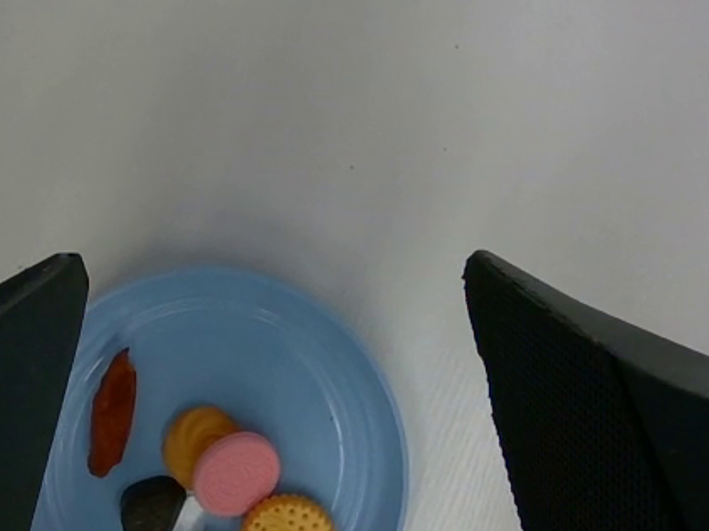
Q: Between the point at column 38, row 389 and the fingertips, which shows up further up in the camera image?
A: the fingertips
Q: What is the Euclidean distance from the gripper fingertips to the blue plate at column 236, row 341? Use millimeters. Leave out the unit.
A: 206
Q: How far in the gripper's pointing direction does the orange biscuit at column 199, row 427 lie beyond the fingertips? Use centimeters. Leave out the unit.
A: 3.8
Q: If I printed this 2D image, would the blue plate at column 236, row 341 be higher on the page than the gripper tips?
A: no
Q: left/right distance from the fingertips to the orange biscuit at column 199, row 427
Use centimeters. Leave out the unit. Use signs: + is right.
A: -3.5
